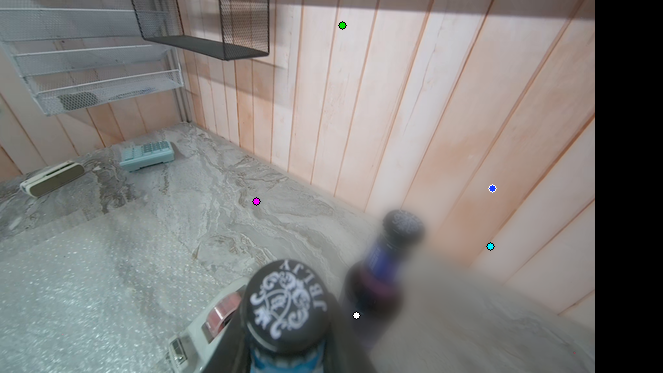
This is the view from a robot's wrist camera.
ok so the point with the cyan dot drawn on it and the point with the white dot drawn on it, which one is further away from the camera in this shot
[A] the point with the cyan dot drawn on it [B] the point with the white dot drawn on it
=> [A]
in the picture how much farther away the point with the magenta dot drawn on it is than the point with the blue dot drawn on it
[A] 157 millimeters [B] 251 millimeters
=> [A]
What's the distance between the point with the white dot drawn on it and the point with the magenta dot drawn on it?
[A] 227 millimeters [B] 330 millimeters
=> [B]
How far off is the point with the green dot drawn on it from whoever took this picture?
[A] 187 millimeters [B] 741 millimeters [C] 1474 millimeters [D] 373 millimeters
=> [D]
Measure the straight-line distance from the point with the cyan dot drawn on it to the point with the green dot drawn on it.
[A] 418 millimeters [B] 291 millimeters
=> [A]
